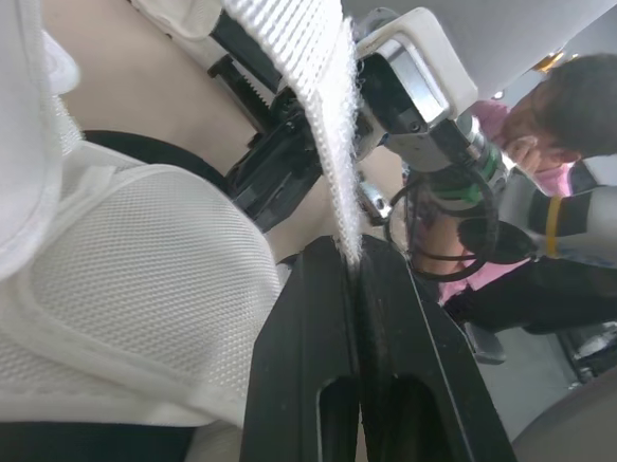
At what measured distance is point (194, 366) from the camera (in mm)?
107

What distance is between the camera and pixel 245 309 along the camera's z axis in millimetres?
126

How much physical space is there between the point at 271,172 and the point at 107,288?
3.98 inches

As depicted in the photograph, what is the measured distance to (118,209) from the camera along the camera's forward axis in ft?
0.409

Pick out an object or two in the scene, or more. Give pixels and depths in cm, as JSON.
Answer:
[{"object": "person", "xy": [569, 108], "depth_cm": 76.1}]

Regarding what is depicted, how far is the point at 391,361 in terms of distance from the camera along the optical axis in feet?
0.192

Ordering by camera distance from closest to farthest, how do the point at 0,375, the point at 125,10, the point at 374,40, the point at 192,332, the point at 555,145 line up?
1. the point at 0,375
2. the point at 192,332
3. the point at 374,40
4. the point at 125,10
5. the point at 555,145

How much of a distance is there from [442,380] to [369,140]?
170 mm

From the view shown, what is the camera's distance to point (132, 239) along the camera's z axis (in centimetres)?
12.2

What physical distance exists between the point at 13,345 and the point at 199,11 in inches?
11.66

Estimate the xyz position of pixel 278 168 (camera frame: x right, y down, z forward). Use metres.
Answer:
(-0.013, -0.028, 0.190)

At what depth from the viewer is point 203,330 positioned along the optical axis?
11.4 centimetres

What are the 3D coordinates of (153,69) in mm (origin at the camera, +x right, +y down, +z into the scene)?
(-108, -113, 293)

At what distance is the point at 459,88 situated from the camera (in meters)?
0.164

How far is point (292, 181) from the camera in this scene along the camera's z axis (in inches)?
7.68

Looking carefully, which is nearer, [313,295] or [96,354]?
[313,295]

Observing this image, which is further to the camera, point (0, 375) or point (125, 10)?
point (125, 10)

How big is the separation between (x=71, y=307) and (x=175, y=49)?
290 millimetres
